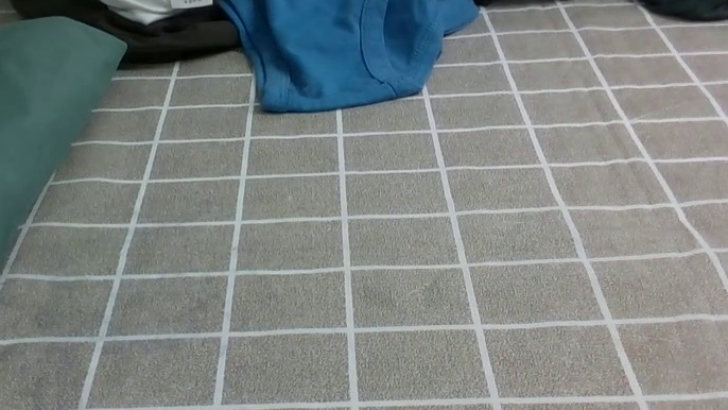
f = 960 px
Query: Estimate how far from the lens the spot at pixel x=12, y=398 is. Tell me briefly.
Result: Seen from the camera, the spot at pixel x=12, y=398 lies at a depth of 339 millimeters.
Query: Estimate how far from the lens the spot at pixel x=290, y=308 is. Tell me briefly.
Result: Seen from the camera, the spot at pixel x=290, y=308 lies at a depth of 385 millimeters.
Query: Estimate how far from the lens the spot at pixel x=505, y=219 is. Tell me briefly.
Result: Seen from the camera, the spot at pixel x=505, y=219 lies at a depth of 442 millimeters.
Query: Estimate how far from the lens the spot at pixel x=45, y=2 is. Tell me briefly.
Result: Seen from the camera, the spot at pixel x=45, y=2 lies at a depth of 616 millimeters.
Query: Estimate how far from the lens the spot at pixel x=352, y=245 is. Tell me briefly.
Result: Seen from the camera, the spot at pixel x=352, y=245 lies at a depth of 422 millimeters.
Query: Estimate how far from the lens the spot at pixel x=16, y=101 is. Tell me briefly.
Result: Seen from the camera, the spot at pixel x=16, y=101 lies at a depth of 442 millimeters.
